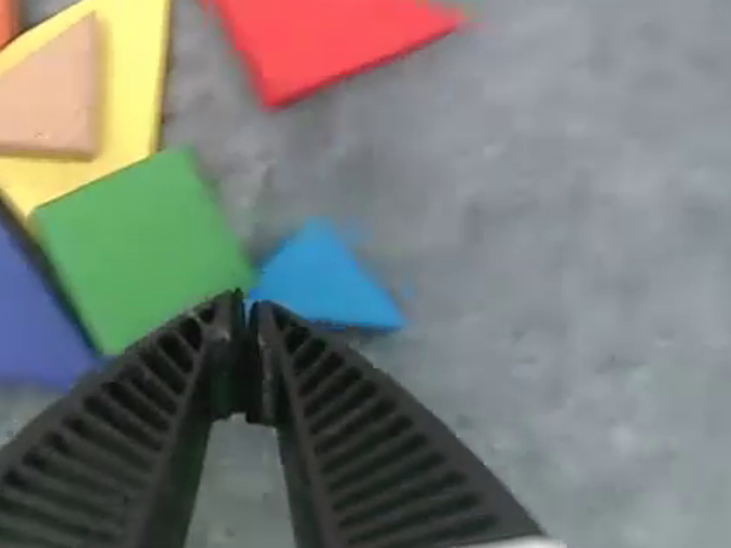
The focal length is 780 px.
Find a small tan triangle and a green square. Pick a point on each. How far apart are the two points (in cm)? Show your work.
Small tan triangle: pixel (30, 102), depth ≈ 16.7 cm
Green square: pixel (139, 242), depth ≈ 17.0 cm
Gap across the image ≈ 3.8 cm
Depth gap = 17.0 - 16.7 = 0.3 cm
Distance = √(gap across the image² + depth gap²) = √(3.8² + 0.3²) = 3.8 cm
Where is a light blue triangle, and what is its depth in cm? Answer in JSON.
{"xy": [322, 277], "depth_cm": 18.7}
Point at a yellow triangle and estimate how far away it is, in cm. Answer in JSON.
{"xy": [125, 49], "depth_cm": 18.5}
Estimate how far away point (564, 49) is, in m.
0.250
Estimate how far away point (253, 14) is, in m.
0.204
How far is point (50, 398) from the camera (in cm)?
16.4
